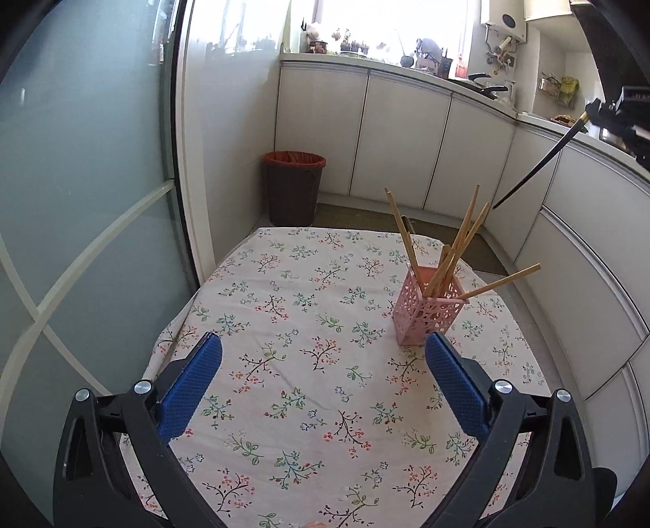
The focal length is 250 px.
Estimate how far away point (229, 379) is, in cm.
27.3
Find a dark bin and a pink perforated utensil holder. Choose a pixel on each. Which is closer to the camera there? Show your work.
Dark bin: at (292, 173), depth ~ 90.1 cm
Pink perforated utensil holder: at (418, 316), depth ~ 31.1 cm
Compare the depths: 31.1 < 90.1
Closer to the camera: pink perforated utensil holder
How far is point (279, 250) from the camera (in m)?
0.50
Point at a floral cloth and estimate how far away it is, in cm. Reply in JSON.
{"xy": [323, 420], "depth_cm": 24.9}
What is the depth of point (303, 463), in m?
0.20
